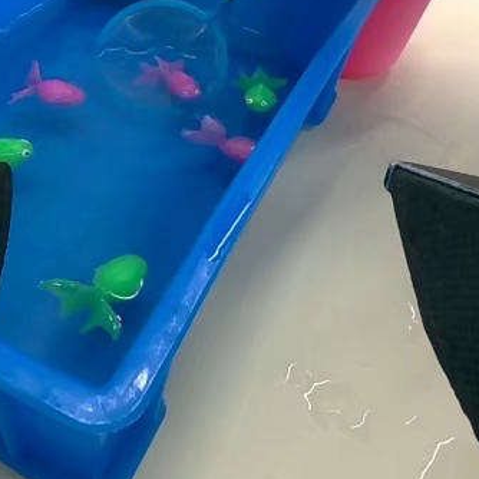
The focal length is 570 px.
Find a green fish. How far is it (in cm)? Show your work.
Position in the image: (118, 277)
Opposite edges: (93, 275), (114, 339)
Size in the image = √((114 − 93)² + (339 − 275)²) = 67 px
True size ≈ 2.7 cm
Depth = focal length × true size ÷ size in the image = 570 × 2.7 ÷ 67 = 23.0 cm
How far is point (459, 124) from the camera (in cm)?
37.0
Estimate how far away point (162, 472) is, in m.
0.195
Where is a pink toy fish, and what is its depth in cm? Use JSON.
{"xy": [210, 134], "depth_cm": 29.8}
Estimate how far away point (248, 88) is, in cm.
33.2
